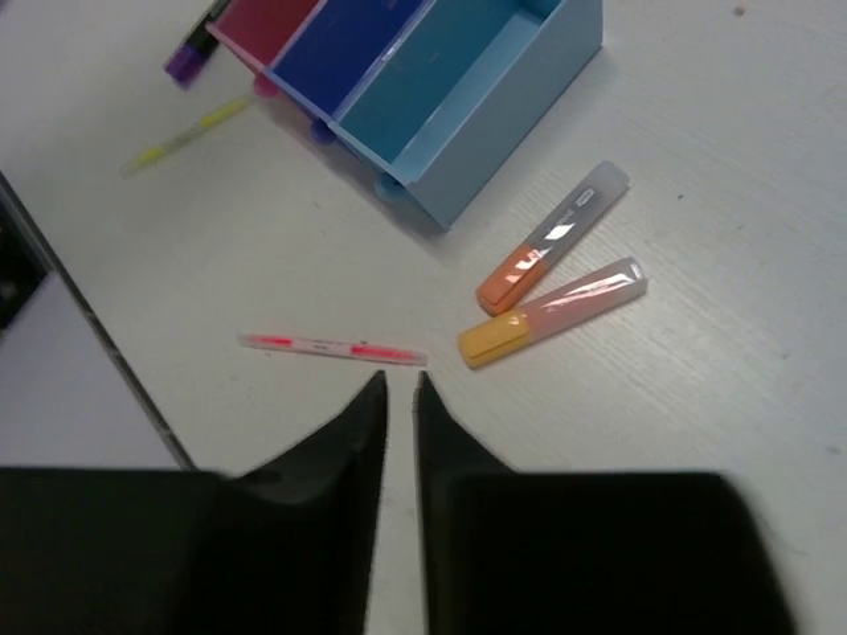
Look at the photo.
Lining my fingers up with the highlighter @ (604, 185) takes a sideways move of 4.6 inches right.
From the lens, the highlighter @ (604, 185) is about 12.5 inches away.
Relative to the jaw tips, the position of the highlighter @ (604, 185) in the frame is higher.
